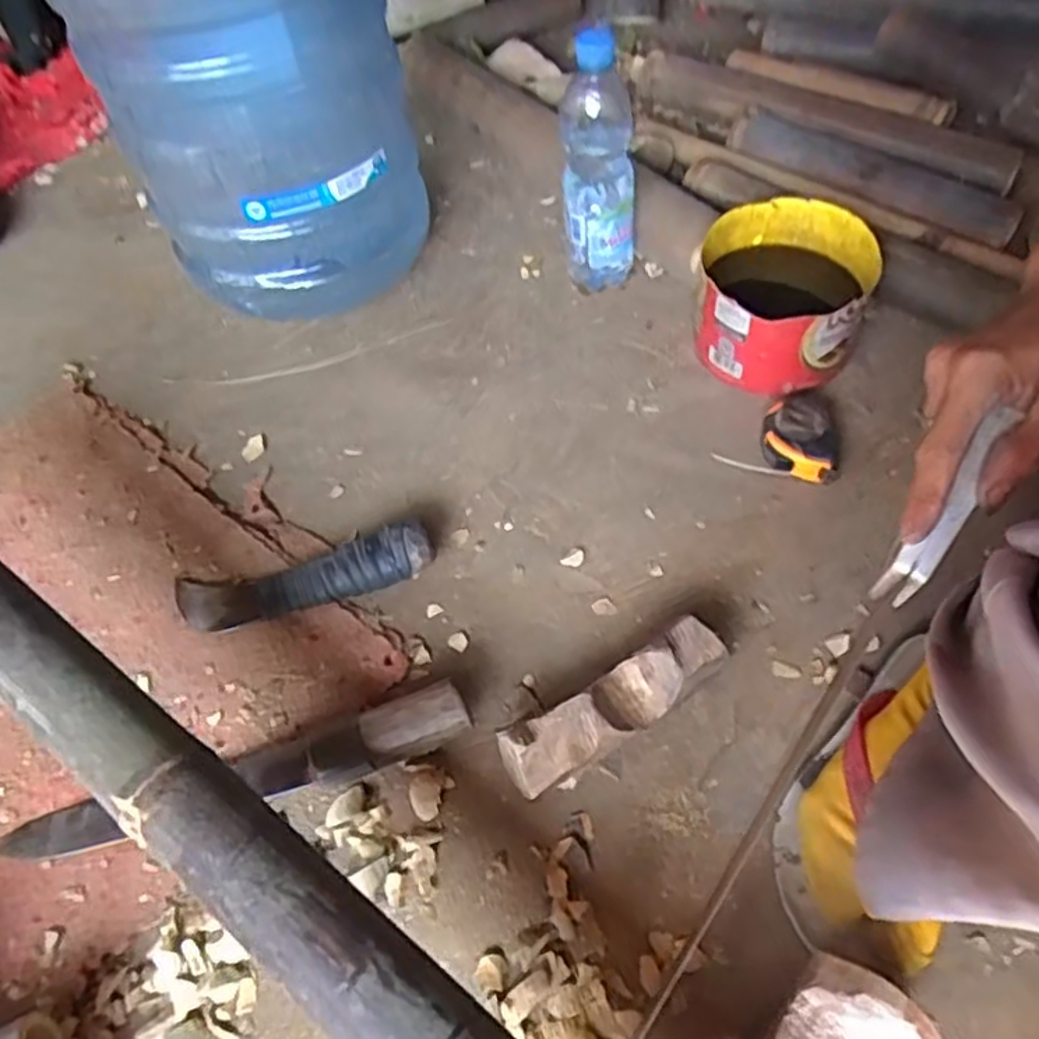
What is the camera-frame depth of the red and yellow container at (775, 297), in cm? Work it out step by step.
Edge pixels: (780, 196), (780, 397)
Physical size across the view ≈ 18.0 cm
Size in the image = 397 − 196 = 201 px
Focal length ≈ 820 px
Distance from the camera = focal length × physical size / size in the image = 820 × 18.0 / 201 = 73.4 cm
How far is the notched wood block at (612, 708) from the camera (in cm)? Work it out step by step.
Edge pixels: (507, 772), (721, 639)
Physical size across the view ≈ 17.2 cm
Size in the image = √((721 − 507)² + (772 − 639)²) = 252 px
Distance from the camera = focal length × physical size / size in the image = 820 × 17.2 / 252 = 56.0 cm
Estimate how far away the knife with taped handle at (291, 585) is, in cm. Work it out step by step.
Edge pixels: (180, 613), (432, 544)
Physical size across the view ≈ 20.6 cm
Size in the image = √((432 − 180)² + (613 − 544)²) = 261 px
Distance from the camera = focal length × physical size / size in the image = 820 × 20.6 / 261 = 64.7 cm
